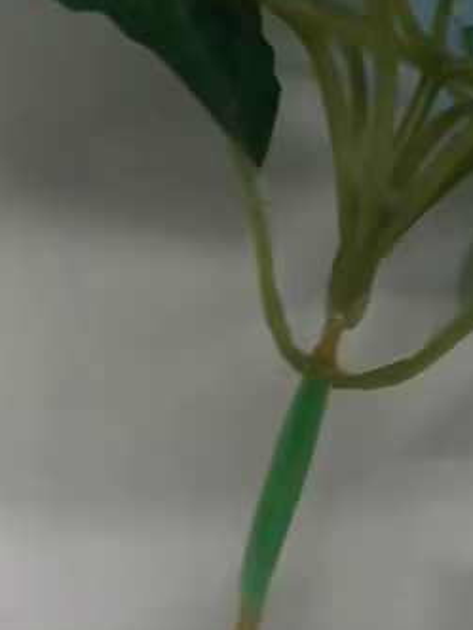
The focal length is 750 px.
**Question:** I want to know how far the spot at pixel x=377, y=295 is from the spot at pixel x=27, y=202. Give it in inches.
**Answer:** 2.3 in

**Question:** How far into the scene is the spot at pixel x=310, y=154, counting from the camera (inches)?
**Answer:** 4.6 in

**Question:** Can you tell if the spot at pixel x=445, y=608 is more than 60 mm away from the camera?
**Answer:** Yes

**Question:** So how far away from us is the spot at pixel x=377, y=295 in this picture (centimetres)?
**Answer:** 12.5 cm

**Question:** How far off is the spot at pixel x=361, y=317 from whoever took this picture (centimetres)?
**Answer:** 12.5 cm

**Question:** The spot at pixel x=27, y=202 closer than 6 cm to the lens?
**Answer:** No

